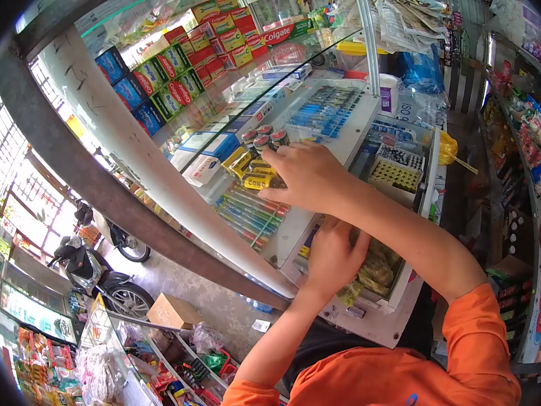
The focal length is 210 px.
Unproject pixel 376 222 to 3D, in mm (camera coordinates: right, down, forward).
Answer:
(124, 23, 221)

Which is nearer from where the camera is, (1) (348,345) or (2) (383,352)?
(2) (383,352)

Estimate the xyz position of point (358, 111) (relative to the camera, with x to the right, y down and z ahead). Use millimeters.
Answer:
(217, -232, 453)

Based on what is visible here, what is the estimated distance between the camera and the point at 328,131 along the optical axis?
1.418ft

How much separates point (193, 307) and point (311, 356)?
4.356ft

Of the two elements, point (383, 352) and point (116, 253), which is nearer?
point (383, 352)

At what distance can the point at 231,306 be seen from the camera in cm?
140.5

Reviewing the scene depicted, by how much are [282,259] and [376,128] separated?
43.8 centimetres

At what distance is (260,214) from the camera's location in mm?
362

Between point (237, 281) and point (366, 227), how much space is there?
0.16 m

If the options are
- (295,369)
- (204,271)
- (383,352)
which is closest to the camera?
(204,271)

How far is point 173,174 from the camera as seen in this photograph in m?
0.13

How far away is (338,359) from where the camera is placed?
352 mm

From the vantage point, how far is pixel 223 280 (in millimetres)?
175

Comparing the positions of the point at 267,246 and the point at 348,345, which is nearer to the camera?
the point at 267,246

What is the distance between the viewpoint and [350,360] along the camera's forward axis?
331 mm

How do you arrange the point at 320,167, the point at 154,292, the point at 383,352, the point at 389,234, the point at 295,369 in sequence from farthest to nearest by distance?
the point at 154,292, the point at 295,369, the point at 383,352, the point at 320,167, the point at 389,234

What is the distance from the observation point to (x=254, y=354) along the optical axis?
0.890ft

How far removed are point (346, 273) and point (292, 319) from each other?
4.27 inches

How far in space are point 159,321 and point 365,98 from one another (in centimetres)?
170.7

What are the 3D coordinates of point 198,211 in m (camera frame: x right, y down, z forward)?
(-0.057, 0.006, 0.160)

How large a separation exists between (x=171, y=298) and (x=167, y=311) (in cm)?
18.9

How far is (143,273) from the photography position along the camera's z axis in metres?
1.77
